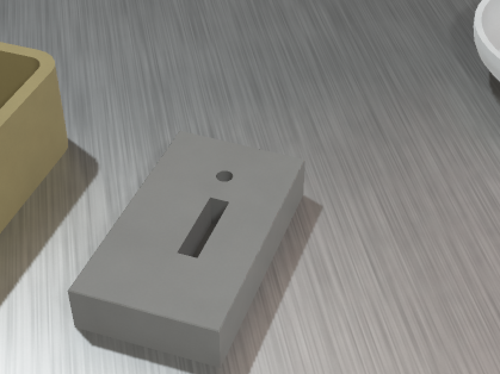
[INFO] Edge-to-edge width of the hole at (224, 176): 0.8cm
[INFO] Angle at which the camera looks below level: 42 deg
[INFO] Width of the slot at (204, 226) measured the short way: 1.0cm
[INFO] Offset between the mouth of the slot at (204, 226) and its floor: 1.7cm
